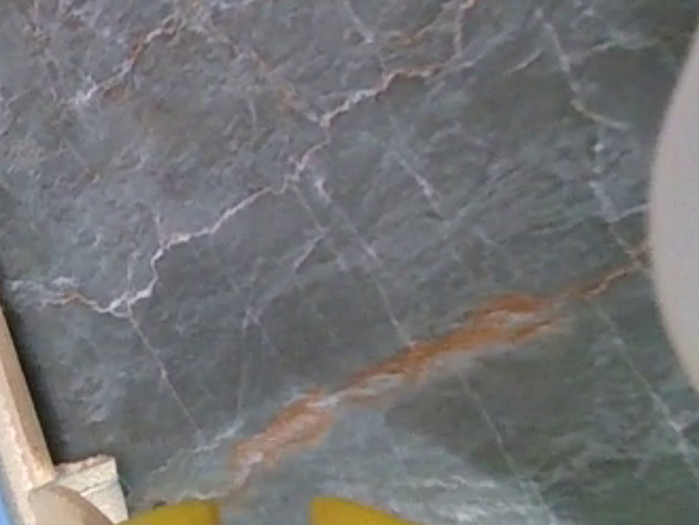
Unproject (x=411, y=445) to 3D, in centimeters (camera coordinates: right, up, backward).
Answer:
(0.8, -2.4, -11.0)

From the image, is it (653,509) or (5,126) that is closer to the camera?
(653,509)

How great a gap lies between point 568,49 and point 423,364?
0.041m

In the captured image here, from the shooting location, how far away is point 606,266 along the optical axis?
0.095m

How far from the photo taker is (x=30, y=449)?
131 millimetres

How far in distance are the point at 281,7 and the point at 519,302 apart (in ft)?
0.154

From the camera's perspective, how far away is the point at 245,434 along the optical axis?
0.396ft

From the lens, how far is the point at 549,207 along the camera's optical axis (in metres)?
0.096

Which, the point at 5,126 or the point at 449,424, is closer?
the point at 449,424

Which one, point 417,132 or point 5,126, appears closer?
point 417,132

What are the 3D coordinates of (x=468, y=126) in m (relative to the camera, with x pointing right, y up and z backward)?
(0.014, 0.016, -0.098)

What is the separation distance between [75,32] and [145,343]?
0.156 feet

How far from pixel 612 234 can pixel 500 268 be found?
1.3 cm

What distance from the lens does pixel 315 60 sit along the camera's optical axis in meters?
0.104

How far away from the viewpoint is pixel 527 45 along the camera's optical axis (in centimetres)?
9.3

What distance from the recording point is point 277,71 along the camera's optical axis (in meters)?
0.106

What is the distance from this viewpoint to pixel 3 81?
0.412ft

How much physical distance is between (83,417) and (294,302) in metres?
0.046

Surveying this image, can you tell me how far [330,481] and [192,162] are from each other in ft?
0.158

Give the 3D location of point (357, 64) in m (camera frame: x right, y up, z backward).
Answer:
(0.001, 0.024, -0.102)

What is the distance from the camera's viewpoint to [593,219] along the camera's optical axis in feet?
0.311
